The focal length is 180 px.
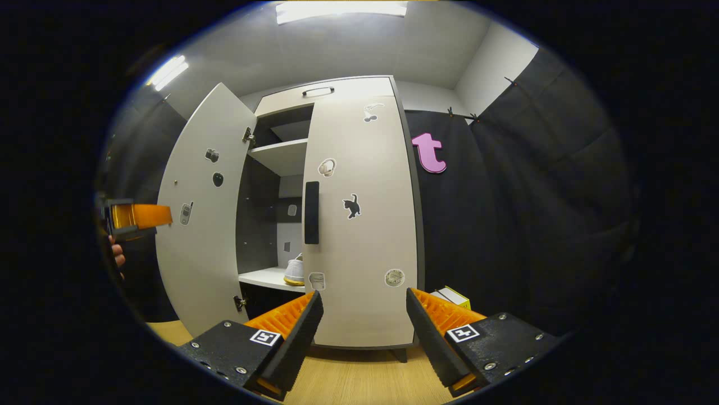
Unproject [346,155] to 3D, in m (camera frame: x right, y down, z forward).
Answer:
(-0.032, -0.140, 0.417)

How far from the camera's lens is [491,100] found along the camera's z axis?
101.8 centimetres

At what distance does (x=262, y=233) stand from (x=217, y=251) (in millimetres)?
250

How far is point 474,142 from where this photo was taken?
2.847ft

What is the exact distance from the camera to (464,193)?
80.4cm

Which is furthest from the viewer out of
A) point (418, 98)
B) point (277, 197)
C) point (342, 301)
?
point (418, 98)

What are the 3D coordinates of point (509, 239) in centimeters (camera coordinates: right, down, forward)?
(73.0, 18.0, 64.4)

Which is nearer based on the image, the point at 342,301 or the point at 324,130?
the point at 342,301

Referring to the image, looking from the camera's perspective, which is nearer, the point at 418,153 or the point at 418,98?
the point at 418,153

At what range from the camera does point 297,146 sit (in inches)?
19.94

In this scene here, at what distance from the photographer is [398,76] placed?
150.9 cm

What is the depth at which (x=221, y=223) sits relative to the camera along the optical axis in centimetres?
37.9

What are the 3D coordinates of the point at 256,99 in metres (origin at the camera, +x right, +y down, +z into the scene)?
(-1.237, -1.459, 1.512)

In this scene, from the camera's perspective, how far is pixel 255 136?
1.714 feet

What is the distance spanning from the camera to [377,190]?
1.283 ft

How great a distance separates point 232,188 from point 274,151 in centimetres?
19.5

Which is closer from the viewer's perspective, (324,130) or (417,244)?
(417,244)

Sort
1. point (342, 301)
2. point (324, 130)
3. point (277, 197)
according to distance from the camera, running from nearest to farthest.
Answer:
1. point (342, 301)
2. point (324, 130)
3. point (277, 197)

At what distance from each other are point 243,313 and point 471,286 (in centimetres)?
94.7

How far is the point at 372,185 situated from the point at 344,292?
27.9 centimetres

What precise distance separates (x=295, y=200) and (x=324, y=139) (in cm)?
38.4

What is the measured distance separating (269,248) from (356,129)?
584mm

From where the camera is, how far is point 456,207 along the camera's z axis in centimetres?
79.6
